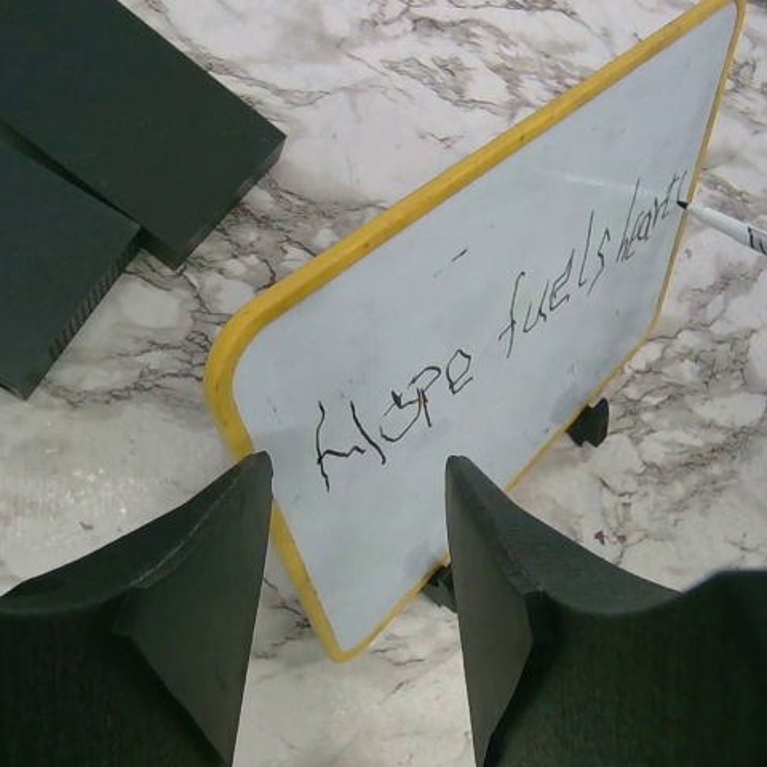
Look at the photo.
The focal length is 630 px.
Would the centre of the photo get closer to the marker seen at (758, 240) if the marker seen at (758, 240) were nudged slightly leftward? Return JSON.
Answer:
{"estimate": "yes"}
If only the left half of the picture were kept, would the marker seen at (758, 240) be cropped out? Return JSON.
Answer:
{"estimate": "yes"}
